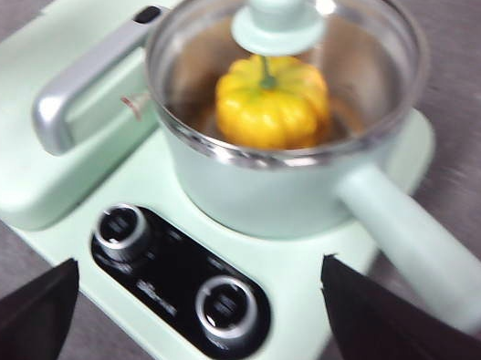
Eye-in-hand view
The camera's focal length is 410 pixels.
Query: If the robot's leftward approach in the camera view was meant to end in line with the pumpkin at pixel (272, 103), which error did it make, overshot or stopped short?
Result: overshot
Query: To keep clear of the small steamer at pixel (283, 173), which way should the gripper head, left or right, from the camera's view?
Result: left
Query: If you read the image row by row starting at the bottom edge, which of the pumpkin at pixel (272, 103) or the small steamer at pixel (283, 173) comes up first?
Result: the small steamer
